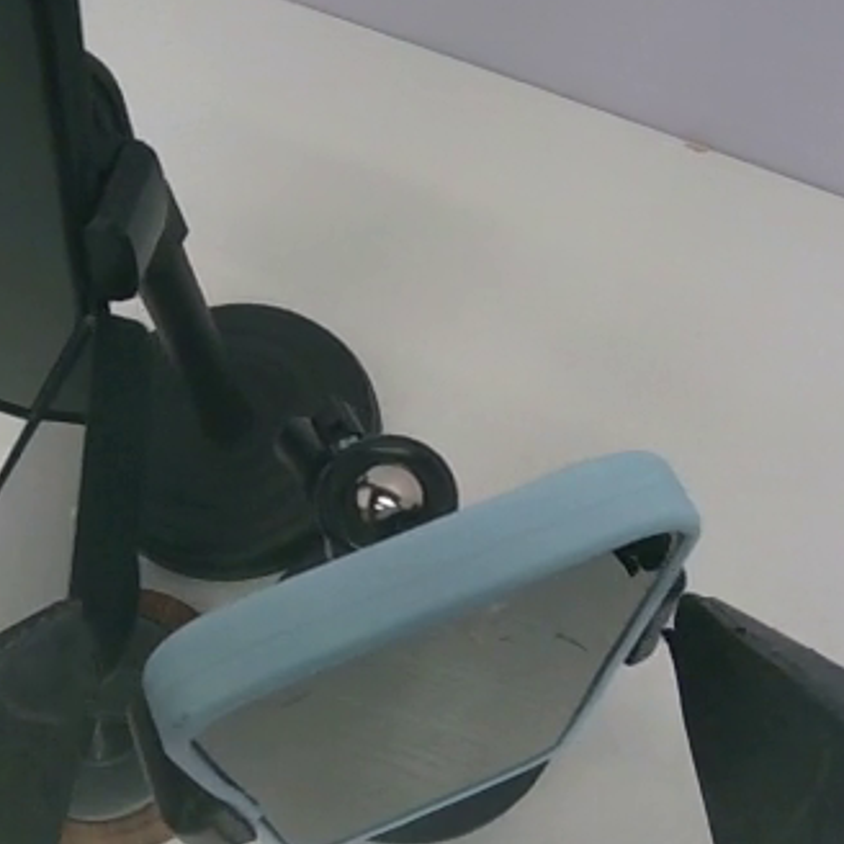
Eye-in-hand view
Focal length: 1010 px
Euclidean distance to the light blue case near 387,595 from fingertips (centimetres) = 3.1
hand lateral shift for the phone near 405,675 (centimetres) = 0.3 right
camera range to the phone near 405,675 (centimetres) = 13.5
